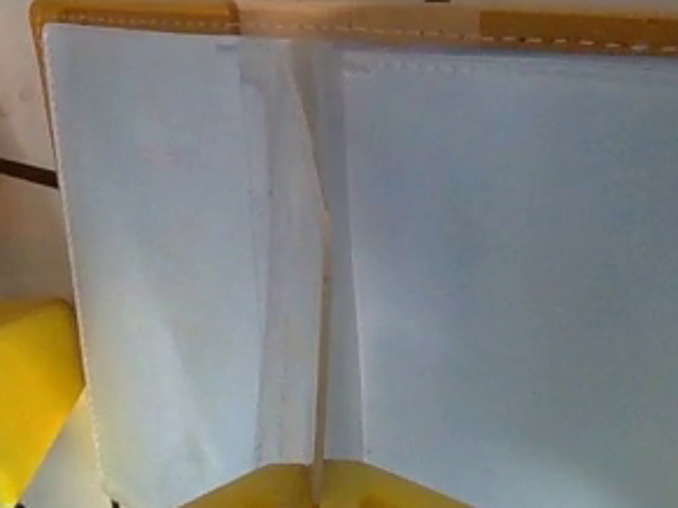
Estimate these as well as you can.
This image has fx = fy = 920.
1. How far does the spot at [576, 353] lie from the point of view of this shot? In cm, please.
9.6 centimeters.
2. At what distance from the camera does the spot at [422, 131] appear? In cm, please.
10.1 centimeters.
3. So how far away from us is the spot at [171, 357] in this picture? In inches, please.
6.0 inches.
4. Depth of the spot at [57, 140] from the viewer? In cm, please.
16.5 centimeters.
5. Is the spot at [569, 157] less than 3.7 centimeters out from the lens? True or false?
False.
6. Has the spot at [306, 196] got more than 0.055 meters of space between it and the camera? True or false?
True.
